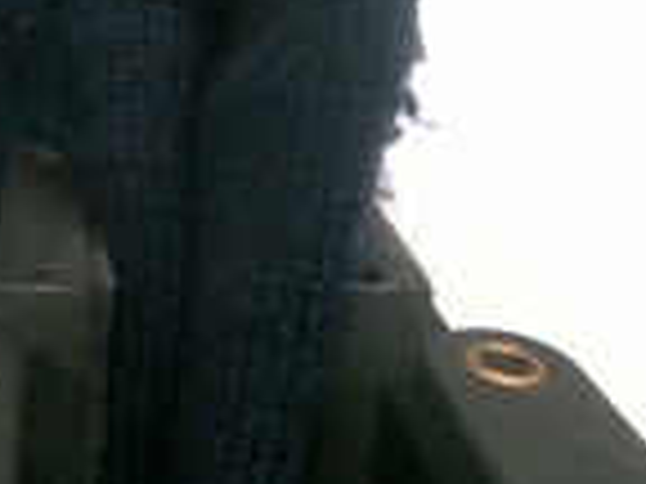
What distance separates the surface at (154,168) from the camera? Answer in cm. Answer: The surface at (154,168) sits about 8.6 cm away.
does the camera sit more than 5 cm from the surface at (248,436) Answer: yes
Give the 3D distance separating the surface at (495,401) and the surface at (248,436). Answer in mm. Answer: Somewhere around 19 mm.
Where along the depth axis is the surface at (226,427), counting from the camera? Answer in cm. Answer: The surface at (226,427) sits about 8.1 cm away.
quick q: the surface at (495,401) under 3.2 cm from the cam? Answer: no
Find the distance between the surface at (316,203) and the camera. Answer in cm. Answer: The camera is 8.0 cm from the surface at (316,203).
